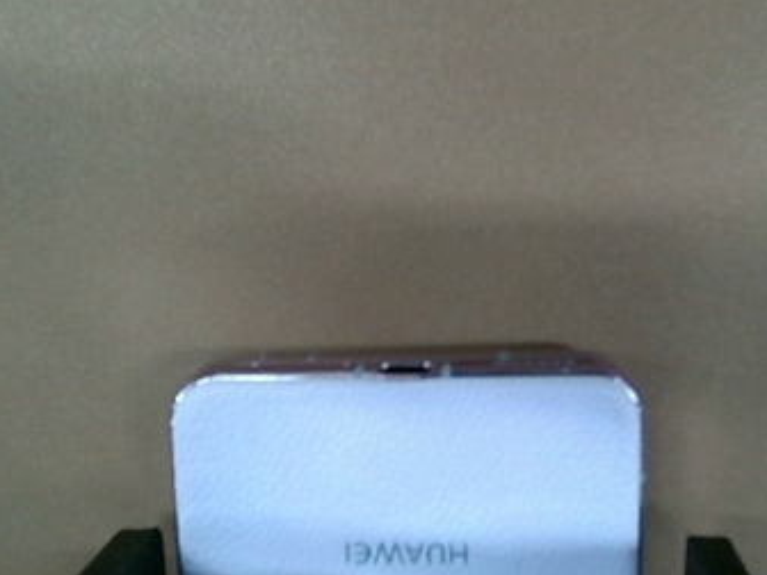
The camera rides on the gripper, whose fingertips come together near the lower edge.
Operator: Up or down from the gripper's aim in the wrist cam: how far to the phone? A rough figure will do. Say it as you would aloud.
Robot: seventeen millimetres up
Operator: How far back from the lens is the phone? A rough figure will do. Say it as you would aloud.
Robot: one hundred thirty-nine millimetres
